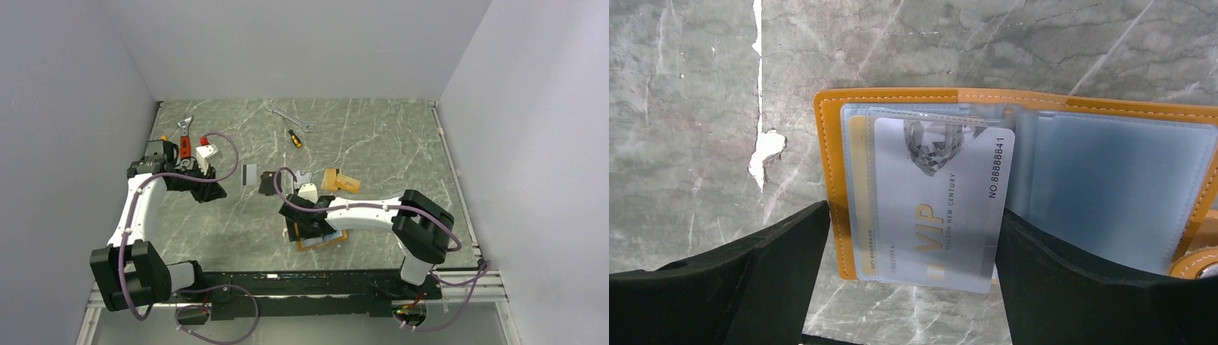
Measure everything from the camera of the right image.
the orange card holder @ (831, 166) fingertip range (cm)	4.1
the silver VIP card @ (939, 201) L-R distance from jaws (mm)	14 right
